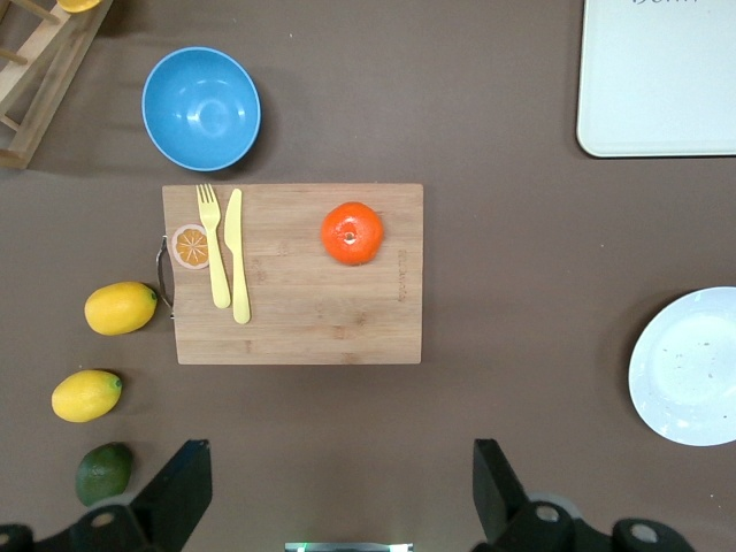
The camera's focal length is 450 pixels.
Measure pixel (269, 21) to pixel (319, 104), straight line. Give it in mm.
112 mm

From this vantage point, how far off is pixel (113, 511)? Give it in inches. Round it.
4 in

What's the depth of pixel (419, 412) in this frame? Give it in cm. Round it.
63 cm

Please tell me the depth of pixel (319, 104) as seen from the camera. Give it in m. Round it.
0.55 m

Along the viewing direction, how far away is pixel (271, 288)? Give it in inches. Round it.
23 in

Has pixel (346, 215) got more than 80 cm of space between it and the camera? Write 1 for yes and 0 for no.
0

